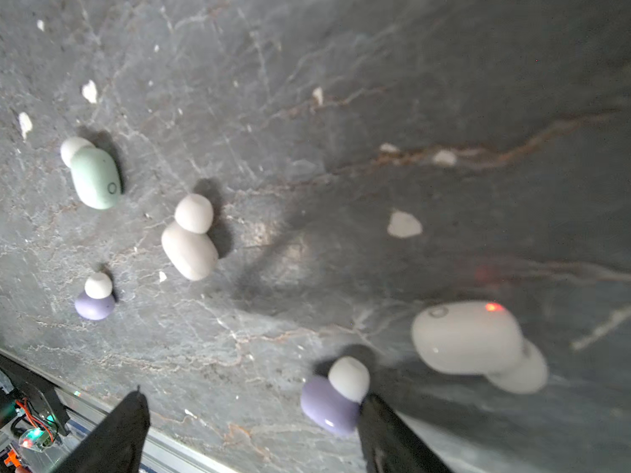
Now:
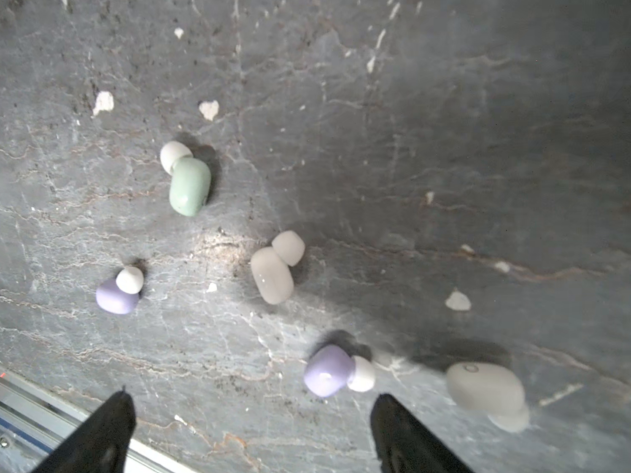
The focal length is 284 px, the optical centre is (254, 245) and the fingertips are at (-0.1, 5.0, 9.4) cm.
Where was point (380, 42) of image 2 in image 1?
out of view
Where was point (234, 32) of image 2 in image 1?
out of view
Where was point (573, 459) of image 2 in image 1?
out of view
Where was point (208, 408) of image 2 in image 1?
[206, 399]
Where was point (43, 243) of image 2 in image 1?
[43, 268]
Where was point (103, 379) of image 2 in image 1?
[124, 382]
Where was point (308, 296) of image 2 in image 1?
[242, 264]
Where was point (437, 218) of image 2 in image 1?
[337, 120]
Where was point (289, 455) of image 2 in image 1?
[291, 443]
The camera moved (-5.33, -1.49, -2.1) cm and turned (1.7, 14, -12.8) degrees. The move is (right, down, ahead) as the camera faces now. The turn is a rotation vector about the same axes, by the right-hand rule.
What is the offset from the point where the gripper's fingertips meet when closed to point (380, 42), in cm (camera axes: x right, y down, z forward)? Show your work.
Match in image 1: out of view, so can't triangulate
Depth ≈ 8.7 cm
Right of the camera ≈ 3.9 cm
Down from the camera ≈ -5.8 cm
Offset = (right, down, depth) − fingertips = (3.9, -5.8, 8.7) − (-0.1, 5.0, 9.4) = (4.0, -10.8, -0.7) cm
Would closing now pinch that exact spot? no
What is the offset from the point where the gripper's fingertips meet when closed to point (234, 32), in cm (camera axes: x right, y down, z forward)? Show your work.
Match in image 1: out of view, so can't triangulate
Depth ≈ 9.9 cm
Right of the camera ≈ -0.7 cm
Down from the camera ≈ -7.0 cm
Offset = (right, down, depth) − fingertips = (-0.7, -7.0, 9.9) − (-0.1, 5.0, 9.4) = (-0.6, -12.0, 0.5) cm
Would closing now pinch that exact spot? no
